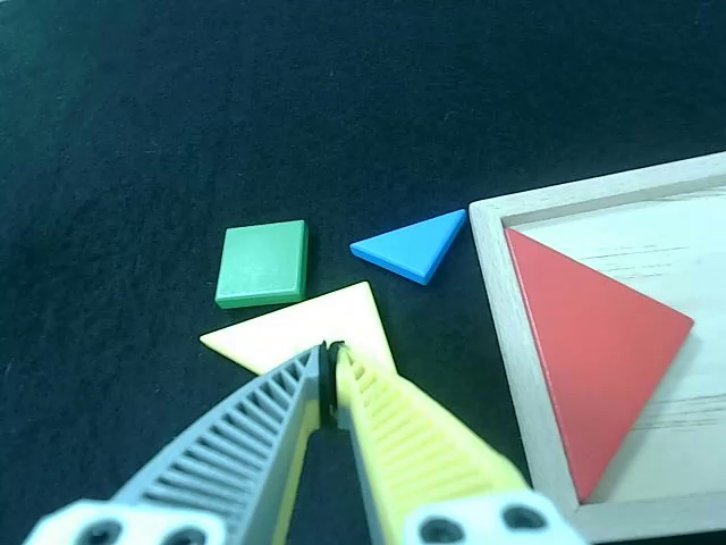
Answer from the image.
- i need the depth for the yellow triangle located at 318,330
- approx. 18.4 cm
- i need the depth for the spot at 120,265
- approx. 22.8 cm
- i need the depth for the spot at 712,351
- approx. 16.0 cm
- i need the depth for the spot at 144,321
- approx. 21.1 cm
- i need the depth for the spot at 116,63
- approx. 30.0 cm
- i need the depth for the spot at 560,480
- approx. 15.0 cm
